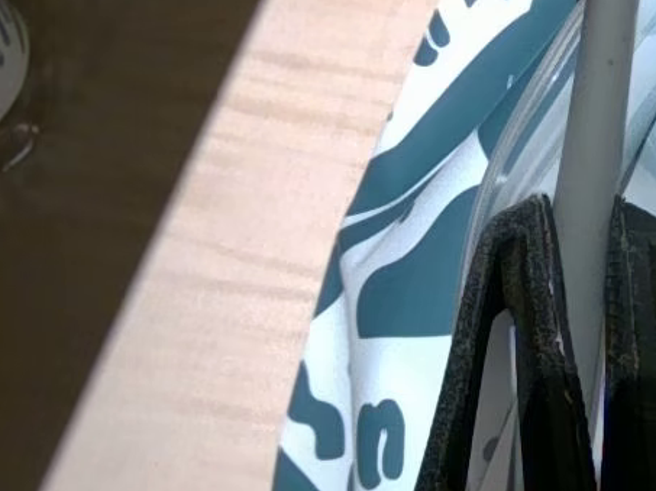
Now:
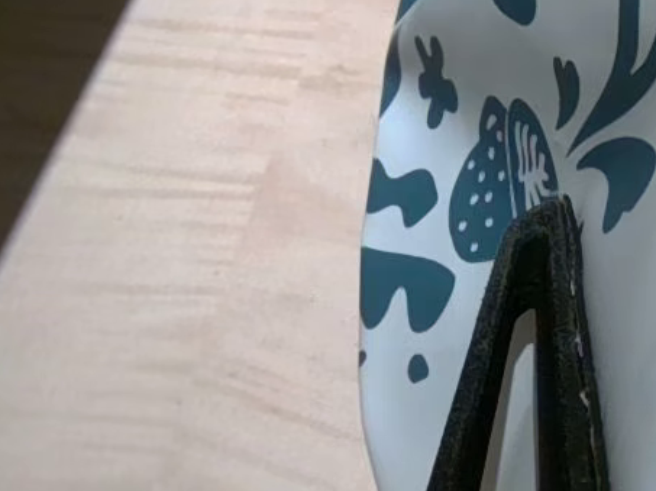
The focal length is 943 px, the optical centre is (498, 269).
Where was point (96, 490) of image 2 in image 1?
out of view
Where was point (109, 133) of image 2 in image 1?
[220, 207]
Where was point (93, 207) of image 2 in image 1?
[199, 302]
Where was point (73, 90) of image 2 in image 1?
[184, 145]
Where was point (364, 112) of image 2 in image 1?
hidden
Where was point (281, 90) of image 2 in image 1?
hidden
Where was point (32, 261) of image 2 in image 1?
[135, 364]
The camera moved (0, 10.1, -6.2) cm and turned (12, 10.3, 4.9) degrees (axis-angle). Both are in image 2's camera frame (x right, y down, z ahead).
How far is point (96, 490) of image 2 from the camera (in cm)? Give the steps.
Same point in image 1: out of view, so can't triangulate
Depth by eye ~ 27.8 cm
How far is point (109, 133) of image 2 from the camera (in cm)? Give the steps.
Same point in image 1: (220, 207)
Lens distortion: small
With the camera's turn undone = (220, 207) rotated by (-12, -10.3, -4.9) degrees = (22, 443)
Parallax in y = 443 - 133 = 310 px
Pixels from centre = 443 - 269 = 174 px
Depth = (focal length * move down - pixels from centre * move ahead) / parallax = (943 * 10.1 - 174 * (-6.2)) / 310 = (9524.3 - (-1078.8)) / 310 = 10603.1 / 310 = 34.2 cm
